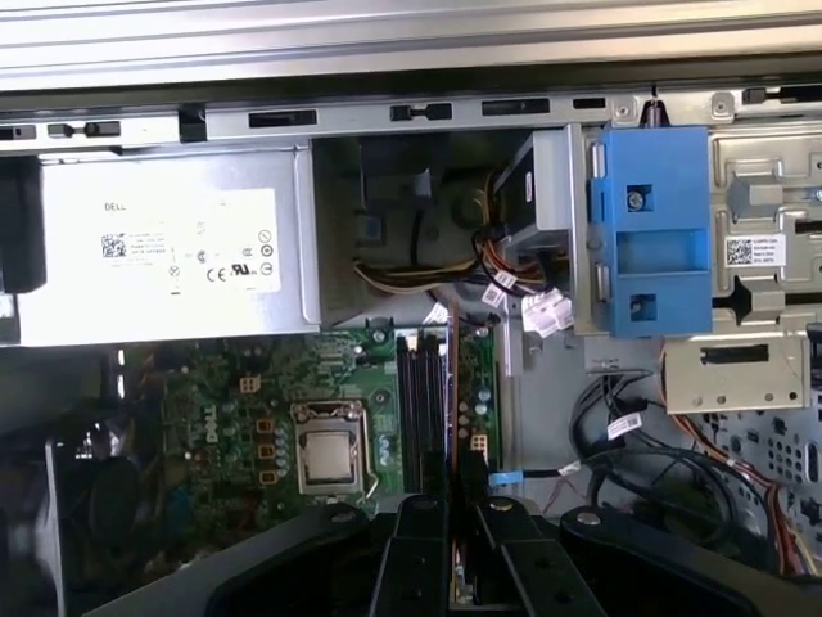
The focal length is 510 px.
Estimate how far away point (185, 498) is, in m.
0.361
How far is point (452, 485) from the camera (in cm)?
14.2
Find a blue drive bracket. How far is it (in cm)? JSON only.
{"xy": [649, 199], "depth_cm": 20.1}
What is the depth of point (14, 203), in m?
0.208
